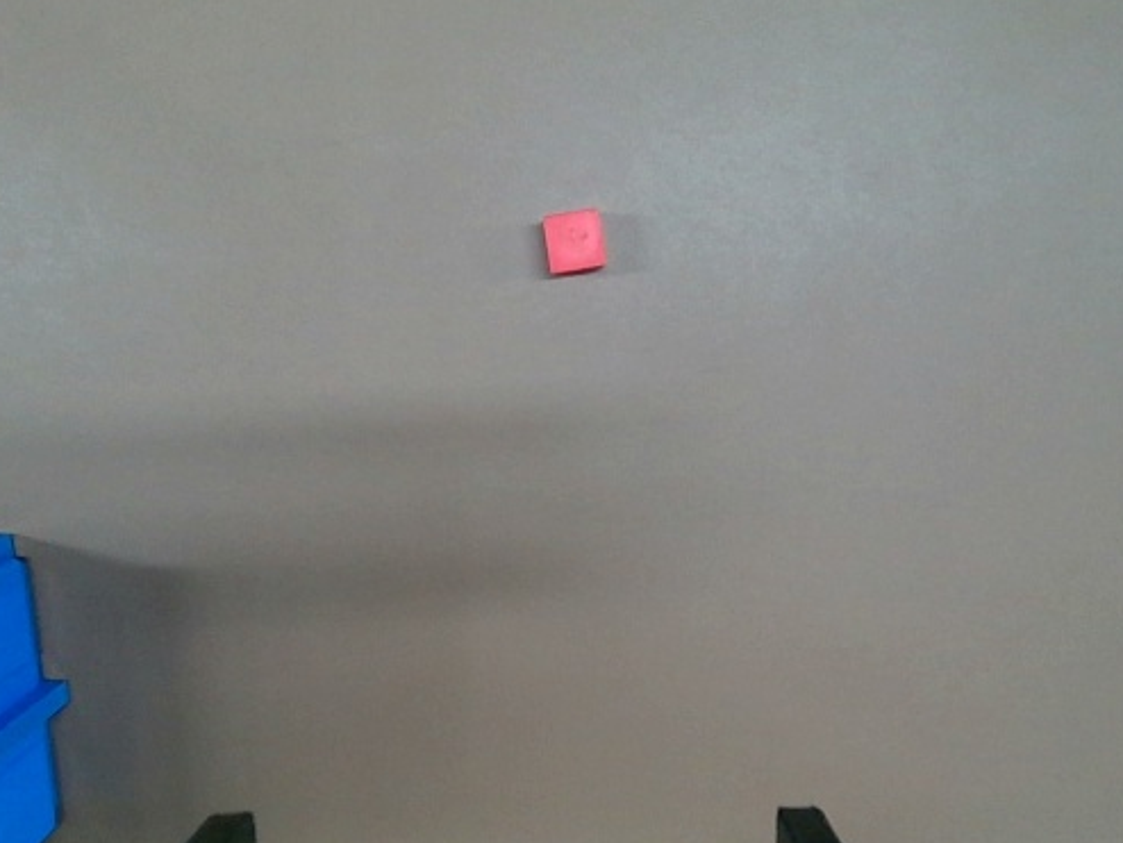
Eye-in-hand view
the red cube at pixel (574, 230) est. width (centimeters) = 3.7
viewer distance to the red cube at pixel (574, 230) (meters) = 0.545
